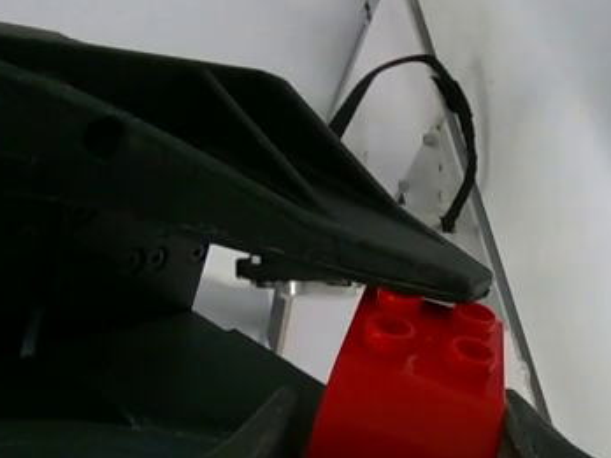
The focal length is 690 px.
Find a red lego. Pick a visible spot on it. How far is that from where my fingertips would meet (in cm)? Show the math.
Where the fingertips would meet: pixel (396, 400), depth ≈ 14.9 cm
Red lego: pixel (402, 453), depth ≈ 12.1 cm
Ahead = object depth - fingertip depth = 12.1 - 14.9 = -2.8 cm
Right of the fingertips ≈ 0.2 cm
Down from the fingertips ≈ 0.5 cm
Total distance = sqrt(ahead^2 + right^2 + down^2) = sqrt((-2.8)^2 + 0.2^2 + 0.5^2) = 2.9 cm
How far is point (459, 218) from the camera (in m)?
0.534
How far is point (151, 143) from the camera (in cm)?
12.2
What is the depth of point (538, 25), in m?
0.455
